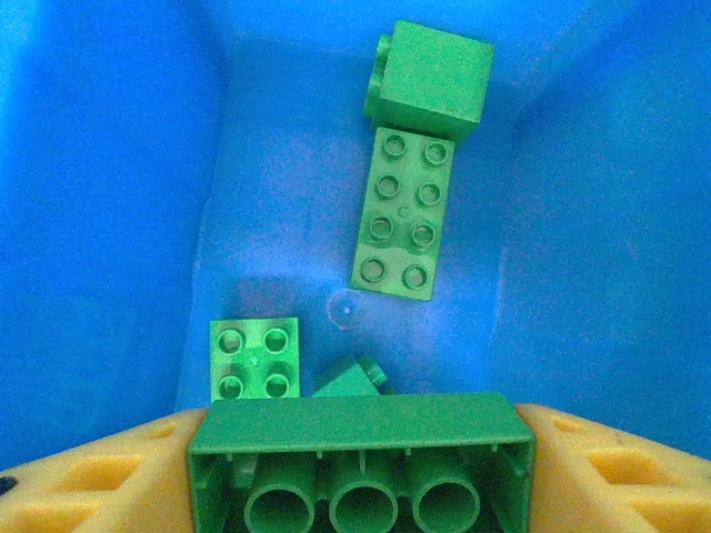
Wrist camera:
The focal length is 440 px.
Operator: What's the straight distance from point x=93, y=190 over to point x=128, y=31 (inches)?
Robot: Point x=128, y=31 lies at a distance from point x=93, y=190 of about 1.5 inches.
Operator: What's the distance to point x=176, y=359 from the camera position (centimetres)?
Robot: Point x=176, y=359 is at a depth of 16.3 centimetres.
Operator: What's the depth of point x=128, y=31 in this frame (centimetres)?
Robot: From the viewpoint of this photo, point x=128, y=31 is 9.9 centimetres away.
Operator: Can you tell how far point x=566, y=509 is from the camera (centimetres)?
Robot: In camera coordinates, point x=566, y=509 has a depth of 7.0 centimetres.
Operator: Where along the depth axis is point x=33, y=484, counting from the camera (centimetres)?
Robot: The range from the camera to point x=33, y=484 is 6.3 centimetres.
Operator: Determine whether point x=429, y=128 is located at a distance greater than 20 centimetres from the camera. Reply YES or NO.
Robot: NO
